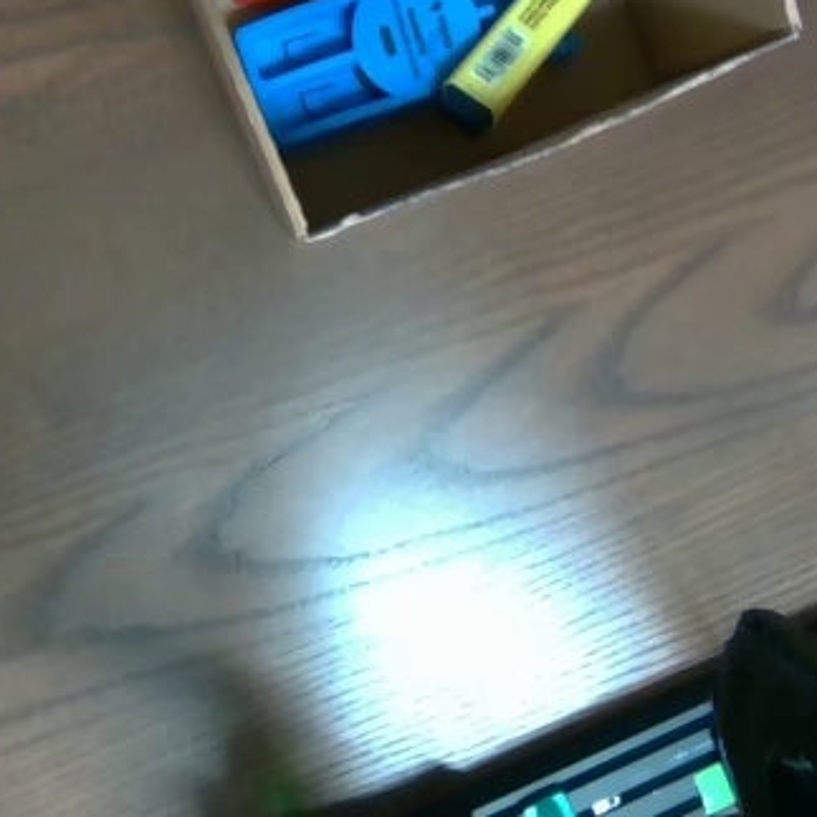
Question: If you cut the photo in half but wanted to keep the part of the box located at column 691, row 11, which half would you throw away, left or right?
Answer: Left.

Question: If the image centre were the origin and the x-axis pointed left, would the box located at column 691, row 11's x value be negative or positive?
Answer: Negative.

